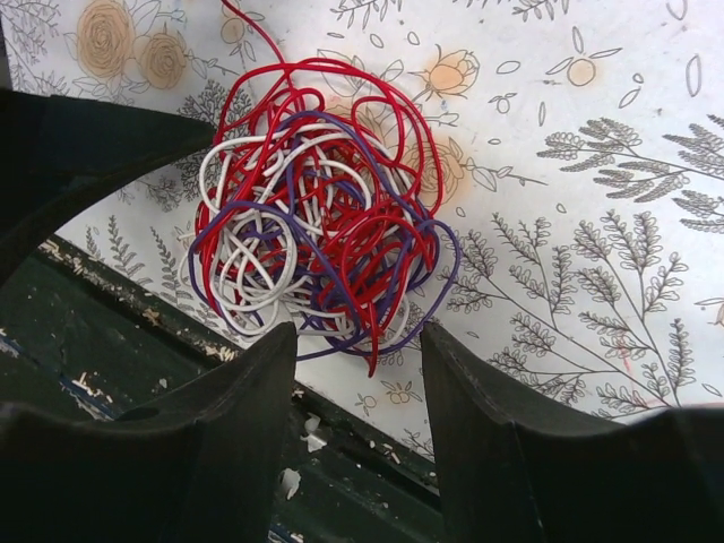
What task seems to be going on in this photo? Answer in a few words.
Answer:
Picking up tangled cords
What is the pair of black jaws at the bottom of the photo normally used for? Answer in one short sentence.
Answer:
They are used for gripping and picking up objects.
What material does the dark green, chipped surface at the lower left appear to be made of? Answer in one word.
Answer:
Wood
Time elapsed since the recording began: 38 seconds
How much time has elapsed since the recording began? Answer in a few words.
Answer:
38 seconds
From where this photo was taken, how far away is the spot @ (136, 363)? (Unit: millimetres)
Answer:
259
